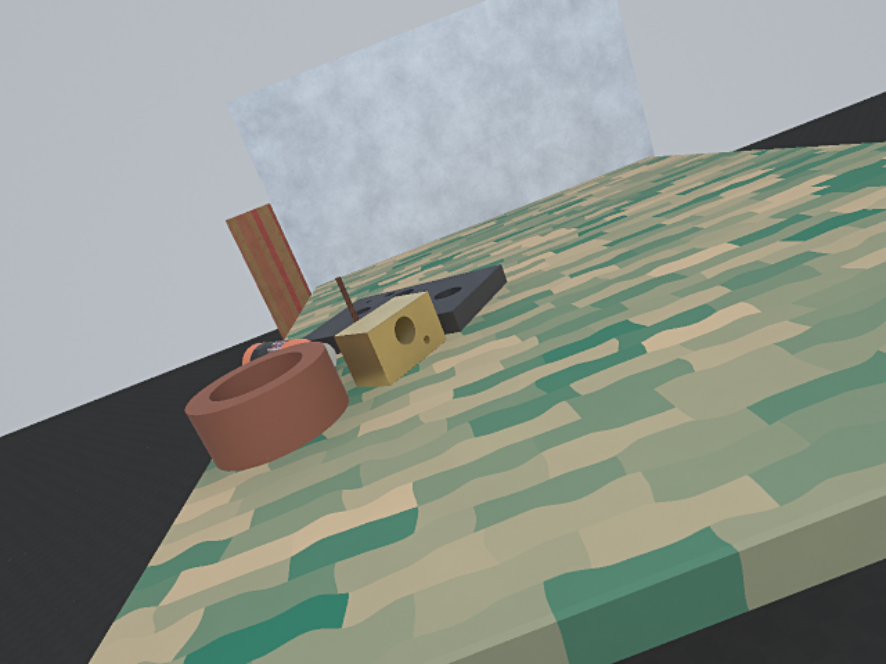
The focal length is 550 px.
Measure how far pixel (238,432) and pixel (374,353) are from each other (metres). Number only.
0.114

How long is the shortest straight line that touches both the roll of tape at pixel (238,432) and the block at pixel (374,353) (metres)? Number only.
0.011

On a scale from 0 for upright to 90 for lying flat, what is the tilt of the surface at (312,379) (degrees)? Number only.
0

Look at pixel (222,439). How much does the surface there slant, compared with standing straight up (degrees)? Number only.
0

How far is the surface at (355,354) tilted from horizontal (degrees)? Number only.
90

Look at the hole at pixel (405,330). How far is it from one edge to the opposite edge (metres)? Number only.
0.024

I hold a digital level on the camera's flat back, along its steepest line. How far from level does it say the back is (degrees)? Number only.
73

